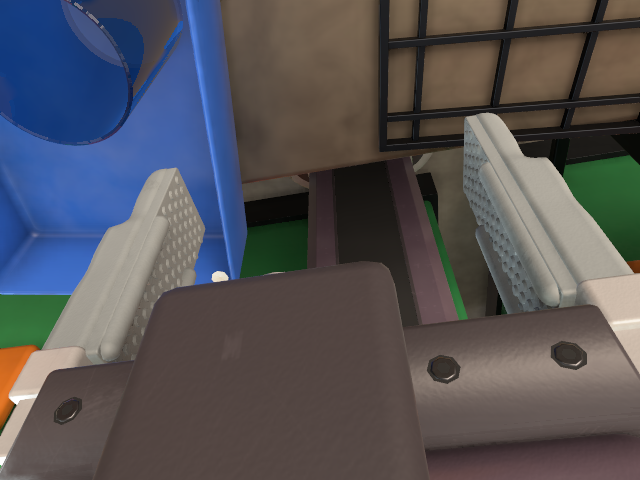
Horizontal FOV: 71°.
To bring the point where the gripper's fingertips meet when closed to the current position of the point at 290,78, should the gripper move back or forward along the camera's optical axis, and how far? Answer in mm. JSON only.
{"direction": "forward", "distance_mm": 233}

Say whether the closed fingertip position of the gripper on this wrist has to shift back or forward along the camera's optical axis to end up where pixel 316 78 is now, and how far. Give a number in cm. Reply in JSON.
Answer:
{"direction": "forward", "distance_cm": 23.3}

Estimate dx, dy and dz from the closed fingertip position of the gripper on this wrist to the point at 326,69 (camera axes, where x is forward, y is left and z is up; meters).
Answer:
(0.228, -0.004, 0.123)

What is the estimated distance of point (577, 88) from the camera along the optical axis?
0.39m

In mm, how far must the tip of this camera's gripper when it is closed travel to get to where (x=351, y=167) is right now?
905

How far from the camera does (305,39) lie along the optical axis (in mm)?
368

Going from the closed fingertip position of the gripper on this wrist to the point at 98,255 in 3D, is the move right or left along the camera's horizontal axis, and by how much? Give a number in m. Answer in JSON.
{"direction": "left", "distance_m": 0.061}

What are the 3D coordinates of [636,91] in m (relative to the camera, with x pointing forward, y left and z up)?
(0.399, -0.279, 0.131)

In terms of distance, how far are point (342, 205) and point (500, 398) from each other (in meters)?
0.89

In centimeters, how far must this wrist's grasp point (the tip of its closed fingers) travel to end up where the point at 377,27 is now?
25.8

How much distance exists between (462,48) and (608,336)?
1.183 ft

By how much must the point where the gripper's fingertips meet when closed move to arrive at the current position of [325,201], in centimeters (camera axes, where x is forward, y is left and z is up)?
(81.1, -1.1, 6.1)

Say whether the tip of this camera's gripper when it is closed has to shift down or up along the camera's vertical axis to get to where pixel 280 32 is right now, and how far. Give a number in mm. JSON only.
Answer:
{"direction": "up", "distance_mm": 146}

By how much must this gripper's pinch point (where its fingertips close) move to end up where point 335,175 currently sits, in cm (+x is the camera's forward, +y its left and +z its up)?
(87.8, -3.4, 12.6)

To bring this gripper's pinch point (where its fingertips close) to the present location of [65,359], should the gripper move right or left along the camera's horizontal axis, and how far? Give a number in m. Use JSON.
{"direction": "left", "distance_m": 0.054}

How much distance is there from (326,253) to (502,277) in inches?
28.55

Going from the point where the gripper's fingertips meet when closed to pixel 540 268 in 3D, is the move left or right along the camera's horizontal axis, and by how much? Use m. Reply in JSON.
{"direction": "right", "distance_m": 0.044}

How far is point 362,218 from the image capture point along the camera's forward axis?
2.954 ft

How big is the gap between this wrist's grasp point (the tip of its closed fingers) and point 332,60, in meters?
0.26

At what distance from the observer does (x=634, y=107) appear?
409 mm
